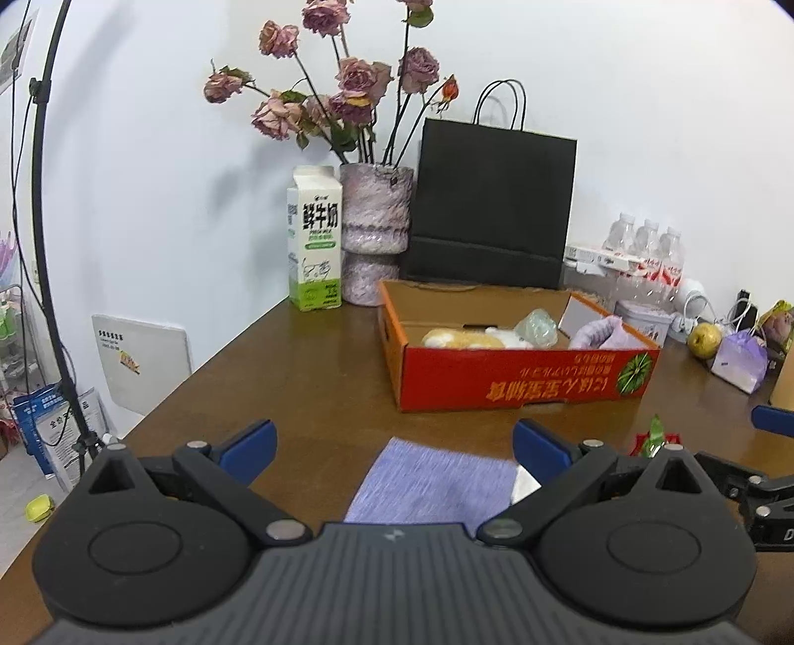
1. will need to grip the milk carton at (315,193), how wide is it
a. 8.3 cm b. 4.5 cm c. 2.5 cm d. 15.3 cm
a.
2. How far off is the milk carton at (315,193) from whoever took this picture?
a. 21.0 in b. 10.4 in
a.
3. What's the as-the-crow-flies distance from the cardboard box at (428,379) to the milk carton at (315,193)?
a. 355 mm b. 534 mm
a.
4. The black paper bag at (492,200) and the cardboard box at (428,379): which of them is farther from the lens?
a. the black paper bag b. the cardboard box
a.
